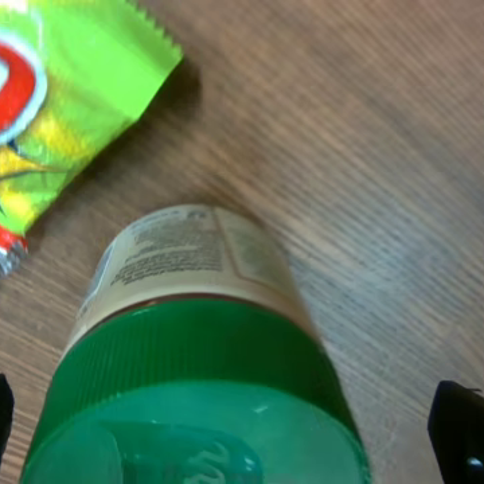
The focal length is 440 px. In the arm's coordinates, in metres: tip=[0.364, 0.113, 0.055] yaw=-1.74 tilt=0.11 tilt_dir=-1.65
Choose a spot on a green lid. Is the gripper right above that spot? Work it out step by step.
Green lid: at (192, 340)
Spot straight below the gripper: (219, 400)
Error right in the image ≈ -0.006 m
Error up in the image ≈ 0.022 m
Image right, in the arm's axes = (cos(yaw), sin(yaw)) = (cos(-1.74), sin(-1.74)) = (-0.168, -0.986)
Image up, in the arm's axes = (-sin(yaw), cos(yaw)) = (0.986, -0.168)
Move = error right * image right + error up * image up = -0.006 * (-0.168, -0.986) + 0.022 * (0.986, -0.168) = (0.023, 0.002) m
Target = tip + move = (0.364, 0.113) + (0.023, 0.002) = (0.387, 0.115) m
Distance to move = sqrt(0.023^2 + 0.002^2) = 0.023 m
Lined up (within 0.02 m)? 0.023 >= 0.02, so no
